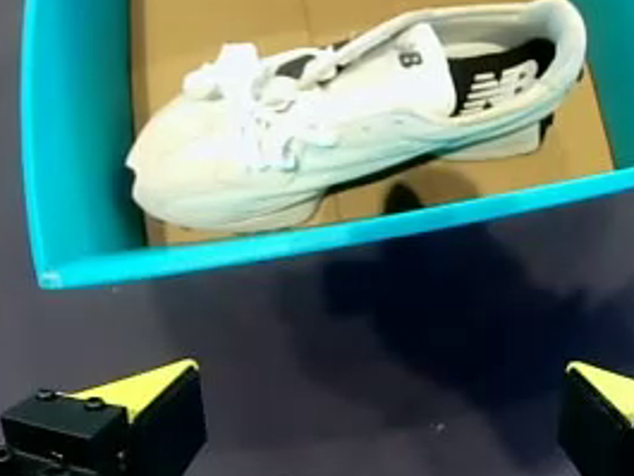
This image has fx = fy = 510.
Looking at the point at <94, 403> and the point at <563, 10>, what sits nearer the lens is the point at <94, 403>.
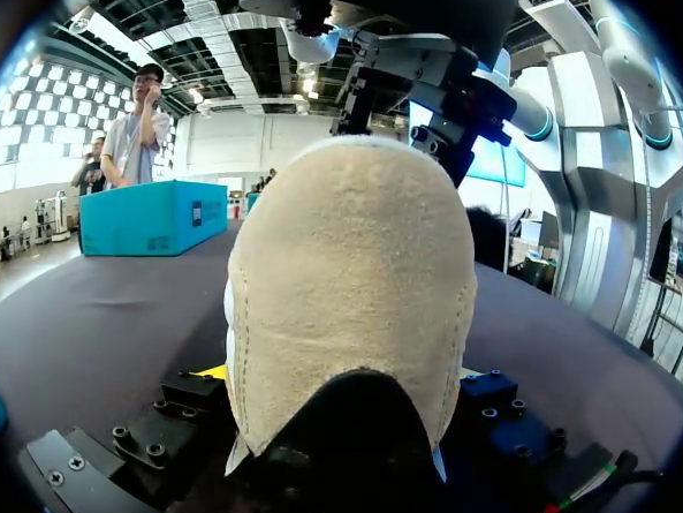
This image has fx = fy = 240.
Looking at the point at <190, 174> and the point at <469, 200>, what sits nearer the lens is the point at <469, 200>.
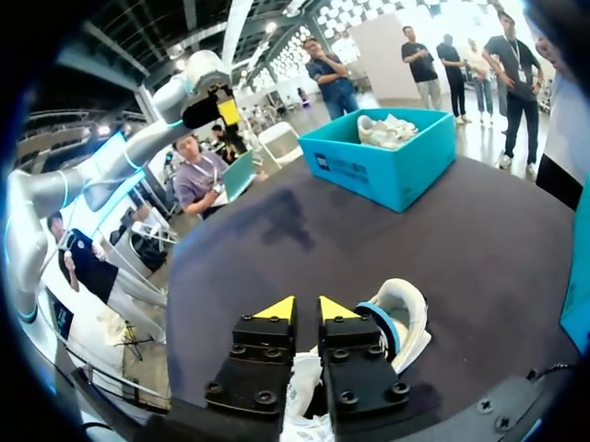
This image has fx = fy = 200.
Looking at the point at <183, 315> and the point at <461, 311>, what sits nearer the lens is the point at <461, 311>.
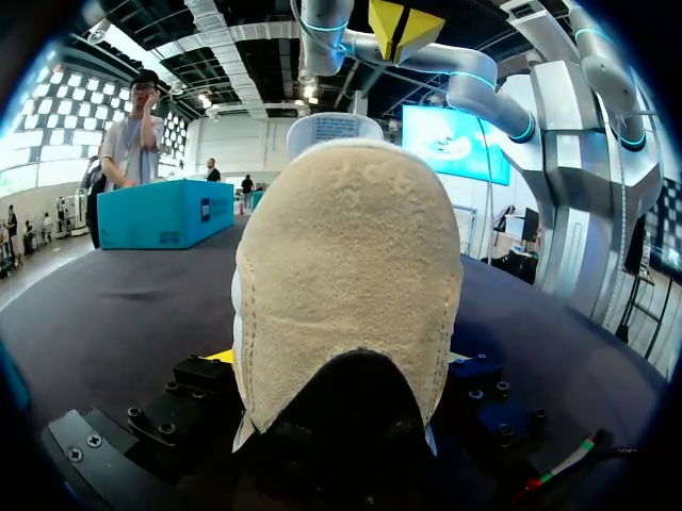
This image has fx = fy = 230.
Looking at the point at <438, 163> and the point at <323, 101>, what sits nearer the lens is the point at <438, 163>.
